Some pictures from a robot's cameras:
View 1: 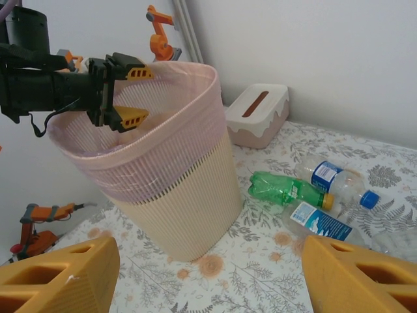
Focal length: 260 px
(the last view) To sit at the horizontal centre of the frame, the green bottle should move left.
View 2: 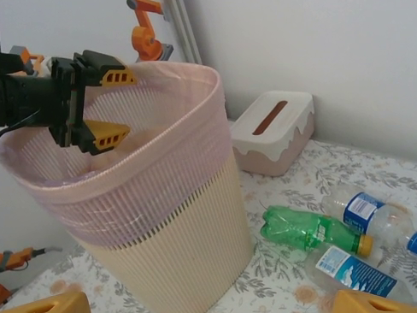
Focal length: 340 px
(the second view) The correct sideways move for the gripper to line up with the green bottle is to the right.
